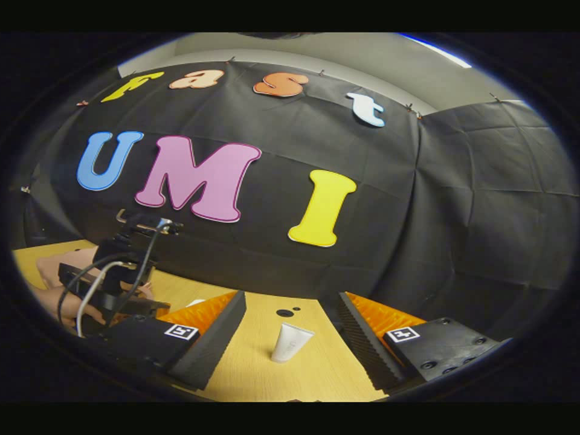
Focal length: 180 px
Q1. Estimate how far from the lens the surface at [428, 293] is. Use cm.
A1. 55.2cm.

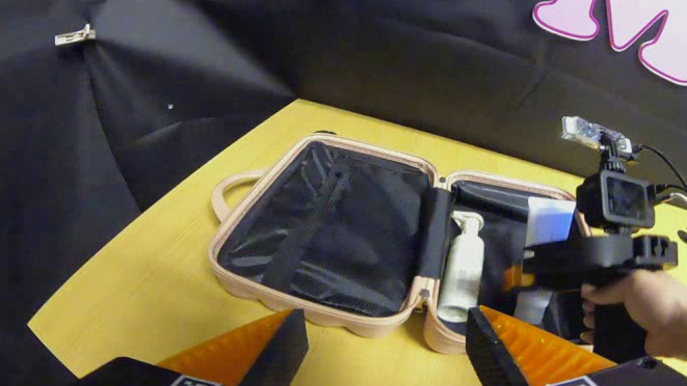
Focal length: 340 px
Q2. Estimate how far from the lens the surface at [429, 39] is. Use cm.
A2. 50.4cm.

